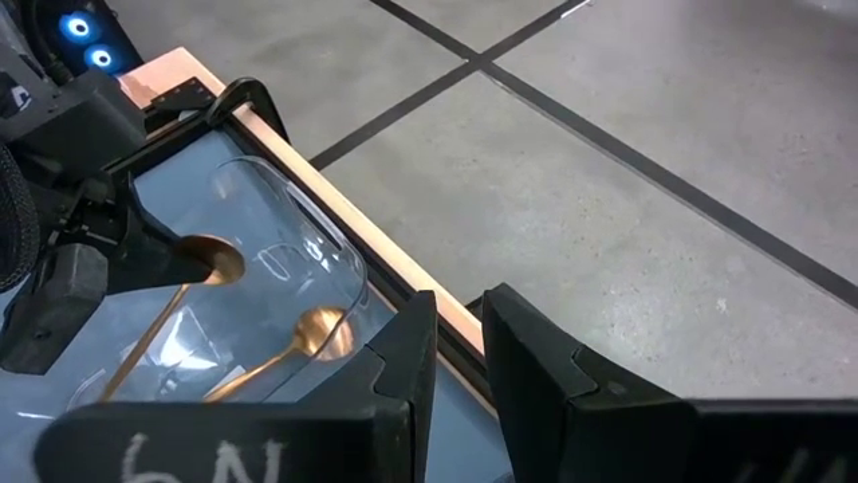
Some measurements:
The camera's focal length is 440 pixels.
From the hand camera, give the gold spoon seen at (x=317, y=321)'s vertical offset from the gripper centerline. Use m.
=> Down: 0.136m.
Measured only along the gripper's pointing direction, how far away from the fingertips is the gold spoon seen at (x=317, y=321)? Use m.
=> 0.218m.
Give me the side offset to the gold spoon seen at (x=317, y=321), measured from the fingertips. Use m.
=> Left: 0.102m.
